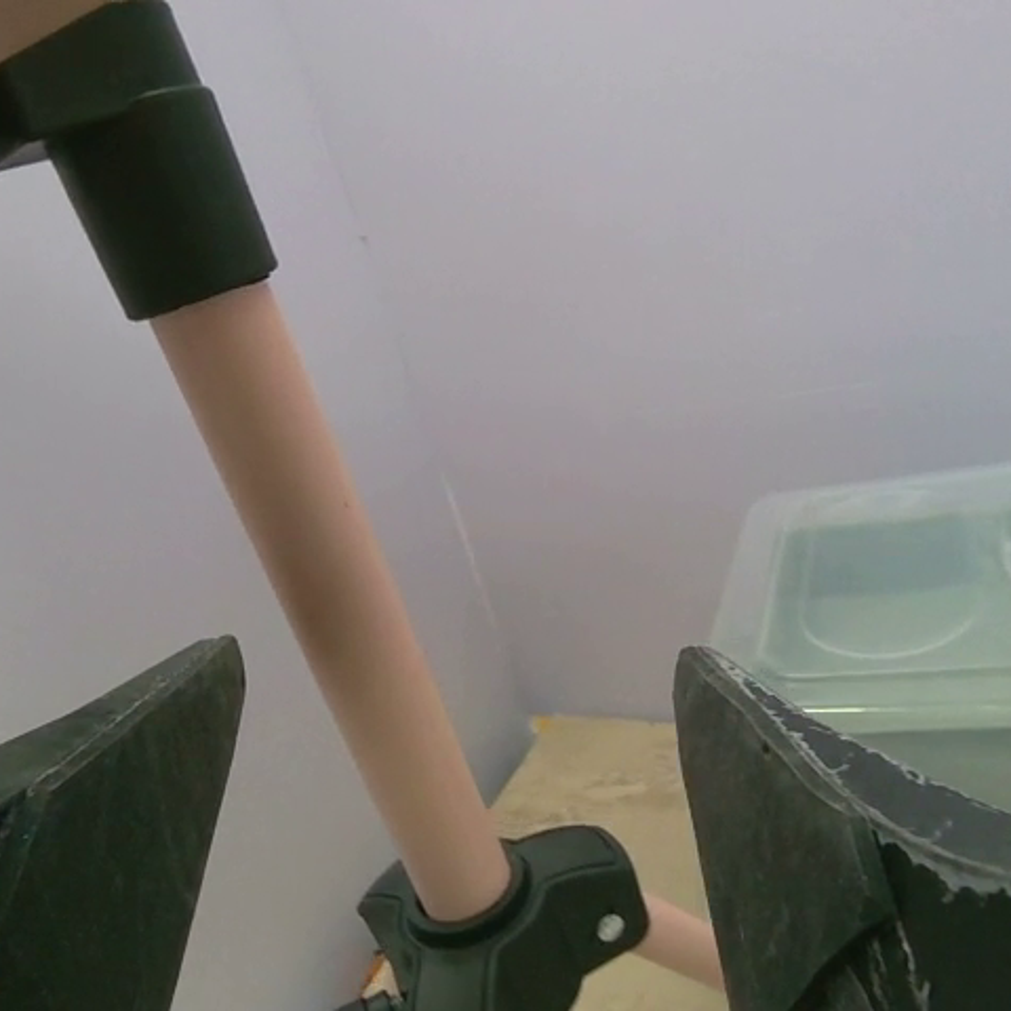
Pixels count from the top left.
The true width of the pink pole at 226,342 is 1.8 cm.
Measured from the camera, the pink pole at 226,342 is 13.5 cm away.
